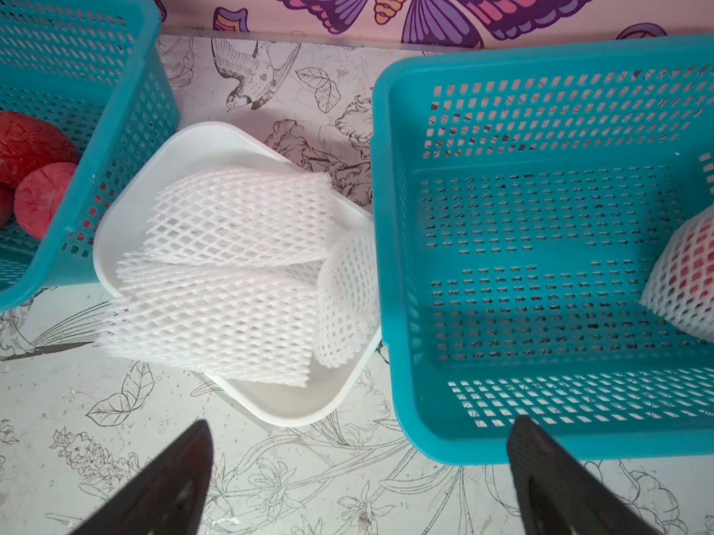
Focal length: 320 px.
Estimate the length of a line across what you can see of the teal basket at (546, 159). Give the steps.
Actual size ≈ 26.4 cm
Edge pixels: (595, 44), (614, 457)
Apparent size = √((614 − 595)² + (457 − 44)²) = 413 px
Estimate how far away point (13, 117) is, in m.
0.300
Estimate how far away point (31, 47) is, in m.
0.343
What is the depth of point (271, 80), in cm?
37.5
